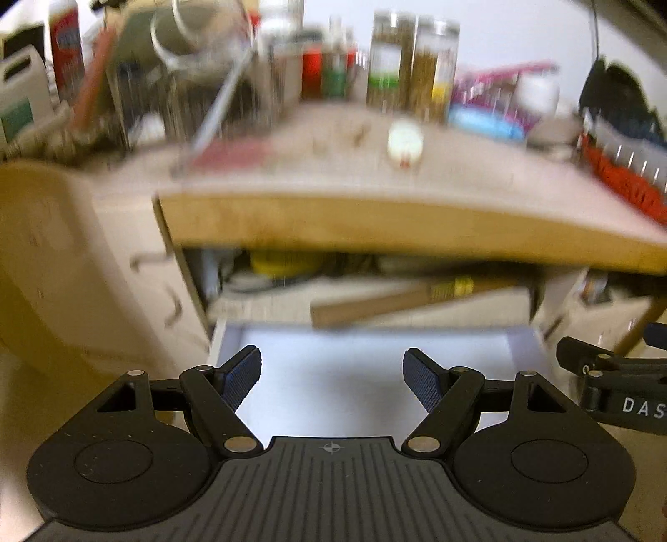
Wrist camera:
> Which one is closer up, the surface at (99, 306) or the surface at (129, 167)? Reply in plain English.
The closer one is the surface at (129, 167).
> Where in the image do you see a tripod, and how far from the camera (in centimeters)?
I can't tell, because I don't see any tripod.
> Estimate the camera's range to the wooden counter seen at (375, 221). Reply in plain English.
It's 22.9 centimeters away.
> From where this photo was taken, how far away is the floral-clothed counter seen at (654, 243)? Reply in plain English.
This photo doesn't show any floral-clothed counter.
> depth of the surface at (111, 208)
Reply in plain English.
20.7 centimeters.
